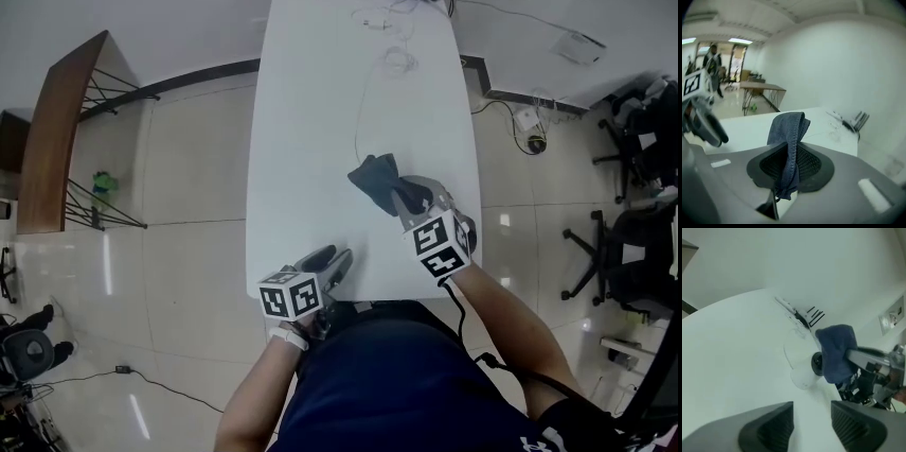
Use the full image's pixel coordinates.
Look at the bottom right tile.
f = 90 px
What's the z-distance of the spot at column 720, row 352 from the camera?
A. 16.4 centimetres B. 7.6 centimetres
A
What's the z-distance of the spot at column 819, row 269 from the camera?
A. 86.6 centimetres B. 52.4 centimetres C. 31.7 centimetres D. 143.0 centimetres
A
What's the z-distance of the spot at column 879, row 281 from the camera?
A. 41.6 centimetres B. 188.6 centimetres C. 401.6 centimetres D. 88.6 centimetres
D
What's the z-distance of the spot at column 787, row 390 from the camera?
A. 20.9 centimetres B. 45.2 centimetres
A
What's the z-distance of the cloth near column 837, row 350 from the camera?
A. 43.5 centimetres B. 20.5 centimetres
B
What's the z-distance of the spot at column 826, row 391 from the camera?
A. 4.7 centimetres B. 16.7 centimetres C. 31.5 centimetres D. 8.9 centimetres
C
